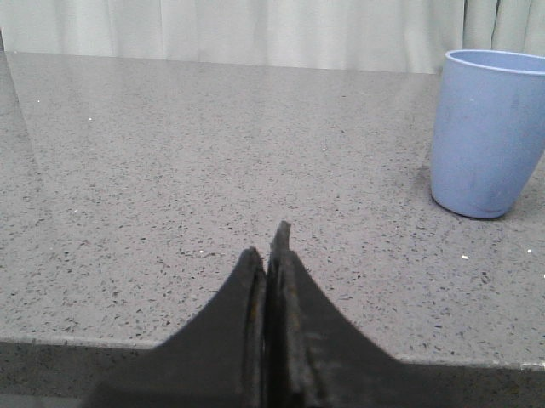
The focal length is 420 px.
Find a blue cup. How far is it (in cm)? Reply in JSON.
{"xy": [489, 131], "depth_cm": 26.0}
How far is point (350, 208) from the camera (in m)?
0.303
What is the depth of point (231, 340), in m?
0.067
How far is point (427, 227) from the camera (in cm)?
28.5
